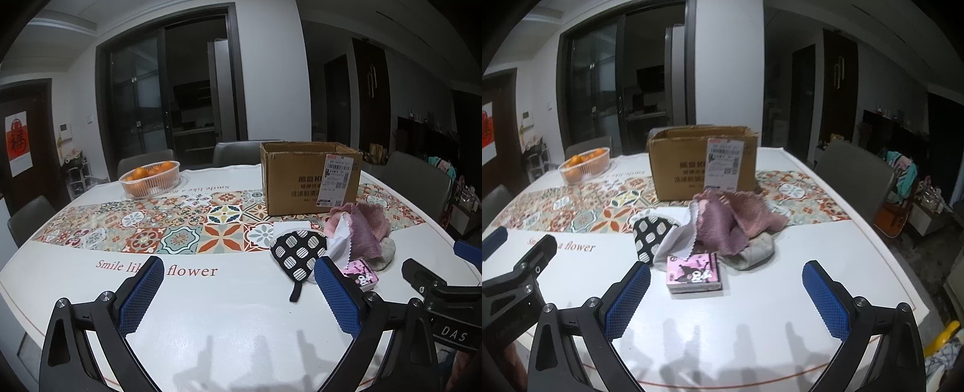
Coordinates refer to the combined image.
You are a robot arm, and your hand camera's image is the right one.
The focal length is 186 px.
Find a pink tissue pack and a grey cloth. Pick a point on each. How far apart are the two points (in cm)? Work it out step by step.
Pink tissue pack: pixel (694, 273), depth ≈ 22.9 cm
Grey cloth: pixel (753, 253), depth ≈ 26.2 cm
Gap across the image ≈ 8.3 cm
Depth gap = 26.2 - 22.9 = 3.3 cm
Total distance = √(gap across the image² + depth gap²) = √(8.3² + 3.3²) = 8.9 cm
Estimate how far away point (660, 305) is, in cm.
21.3
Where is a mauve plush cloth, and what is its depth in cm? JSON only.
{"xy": [732, 220], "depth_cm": 29.1}
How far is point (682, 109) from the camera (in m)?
1.511
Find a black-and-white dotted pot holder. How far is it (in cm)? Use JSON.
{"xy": [649, 237], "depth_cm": 27.6}
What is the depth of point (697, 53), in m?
1.142
